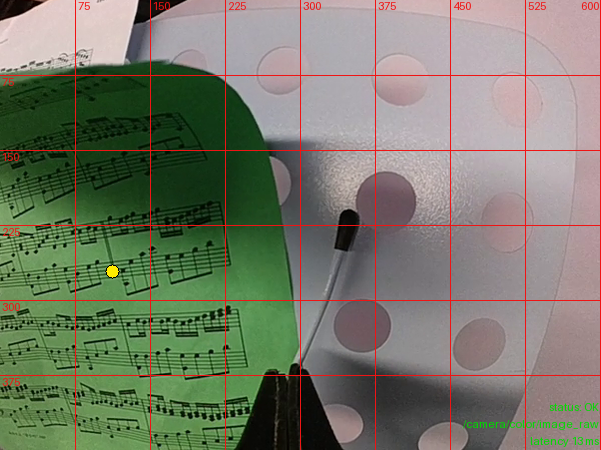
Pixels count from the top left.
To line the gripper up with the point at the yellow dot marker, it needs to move 2.5 inches left.
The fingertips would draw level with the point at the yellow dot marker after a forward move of 1.1 inches.
